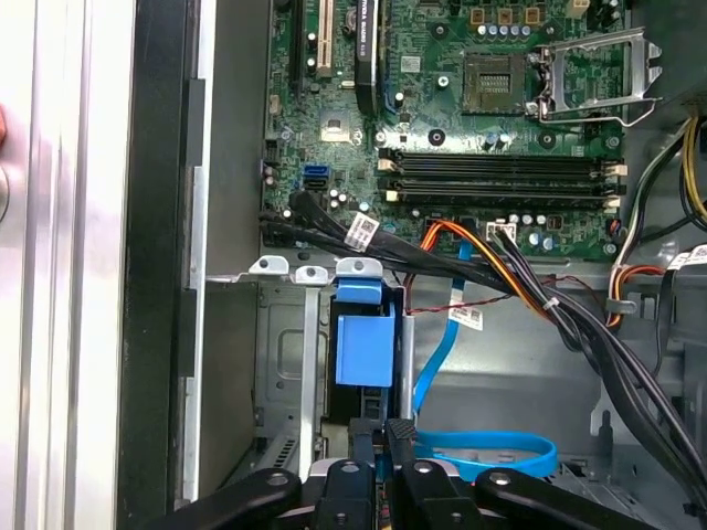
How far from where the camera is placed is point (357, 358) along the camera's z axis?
163 mm

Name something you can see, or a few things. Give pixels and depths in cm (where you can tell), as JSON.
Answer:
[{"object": "green motherboard", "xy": [486, 133], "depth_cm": 30.0}, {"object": "looped blue cable", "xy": [486, 451]}, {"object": "disk", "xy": [363, 348], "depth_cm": 16.3}]

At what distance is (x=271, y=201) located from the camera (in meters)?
0.307

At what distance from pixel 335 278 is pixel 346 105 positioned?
184 mm

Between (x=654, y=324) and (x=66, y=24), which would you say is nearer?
(x=654, y=324)

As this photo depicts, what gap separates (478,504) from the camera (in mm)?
108

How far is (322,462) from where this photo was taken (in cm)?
12.2

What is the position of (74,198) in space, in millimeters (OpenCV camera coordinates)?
(-216, -56, 339)

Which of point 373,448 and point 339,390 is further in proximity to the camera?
point 339,390

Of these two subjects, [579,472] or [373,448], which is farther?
[579,472]

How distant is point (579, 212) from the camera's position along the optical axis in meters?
0.295

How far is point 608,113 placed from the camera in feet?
0.936

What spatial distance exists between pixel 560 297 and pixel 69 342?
0.352m

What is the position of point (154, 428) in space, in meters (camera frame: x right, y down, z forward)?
(-0.069, 0.055, 0.152)

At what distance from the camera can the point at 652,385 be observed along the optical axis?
208 millimetres

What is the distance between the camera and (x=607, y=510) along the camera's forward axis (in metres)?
0.095

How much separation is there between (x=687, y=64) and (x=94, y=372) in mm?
444

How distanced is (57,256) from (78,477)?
17.3cm
